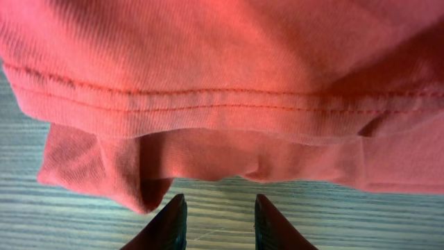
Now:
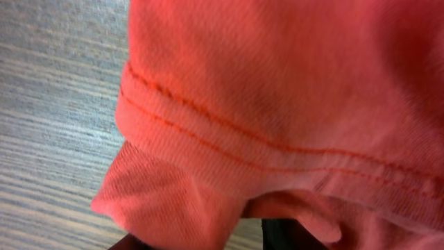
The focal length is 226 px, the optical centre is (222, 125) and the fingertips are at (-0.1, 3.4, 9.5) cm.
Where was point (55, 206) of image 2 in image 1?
[41, 196]
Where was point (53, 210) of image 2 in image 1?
[41, 200]
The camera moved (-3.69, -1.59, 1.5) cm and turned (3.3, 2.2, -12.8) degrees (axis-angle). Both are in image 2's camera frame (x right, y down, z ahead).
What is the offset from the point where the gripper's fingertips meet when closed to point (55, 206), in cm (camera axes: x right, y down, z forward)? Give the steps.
Same point in image 1: (41, 196)
Lens distortion: small
Corrected for the turn = (41, 196) rotated by (-3.3, -2.2, 12.8) degrees = (10, 168)
Shift in x = 10 - 55 = -45 px
Pixels from centre = 10 - 222 = -212 px
Depth = (focal length × move right - pixels from centre × move ahead) / shift = (226 × (-3.69) - (-212) × 1.5) / (-45) = (-833.94 - (-318)) / (-45) = -515.94 / (-45) = 11.5 cm
Right of the camera = (x - centre x) × depth / focal length = (55 - 222) × 11.5 / 226 = -8.5 cm
Down from the camera = (y - centre y) × depth / focal length = (206 - 125) × 11.5 / 226 = 4.1 cm
From the fingertips = (right, down, depth) - fingertips = (-8.5, 4.1, 11.5) - (-0.1, 3.4, 9.5) = (-8.4, 0.7, 2.0) cm
Between the fingers? no
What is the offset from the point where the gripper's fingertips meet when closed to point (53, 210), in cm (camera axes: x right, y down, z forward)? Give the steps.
Same point in image 1: (41, 200)
Lens distortion: small
Corrected for the turn = (41, 200) rotated by (-3.3, -2.2, 12.8) degrees = (9, 172)
Shift in x = 9 - 53 = -44 px
Pixels from centre = 9 - 222 = -213 px
Depth = (focal length × move right - pixels from centre × move ahead) / shift = (226 × (-3.69) - (-213) × 1.5) / (-44) = (-833.94 - (-319.5)) / (-44) = -514.44 / (-44) = 11.7 cm
Right of the camera ≈ -8.9 cm
Down from the camera ≈ 4.4 cm
From the fingertips = (right, down, depth) - fingertips = (-8.9, 4.4, 11.7) - (-0.1, 3.4, 9.5) = (-8.8, 1.0, 2.2) cm
Between the fingers? no
